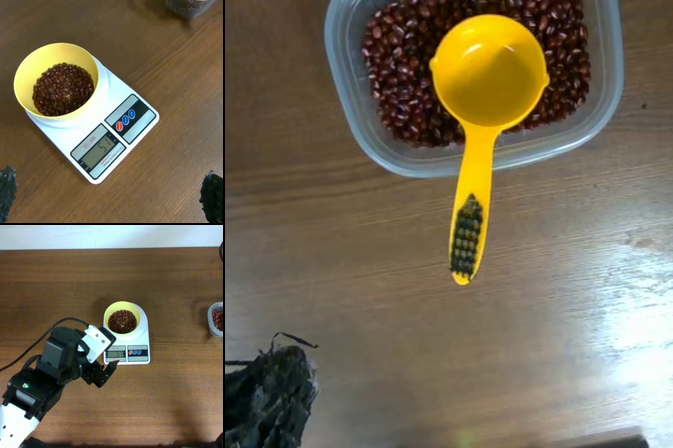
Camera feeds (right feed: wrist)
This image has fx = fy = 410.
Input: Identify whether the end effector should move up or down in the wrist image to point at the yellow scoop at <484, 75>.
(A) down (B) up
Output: (B)
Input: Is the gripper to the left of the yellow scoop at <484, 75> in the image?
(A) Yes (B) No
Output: (B)
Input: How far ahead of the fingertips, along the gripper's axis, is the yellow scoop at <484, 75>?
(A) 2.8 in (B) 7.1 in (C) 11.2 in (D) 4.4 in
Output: (B)
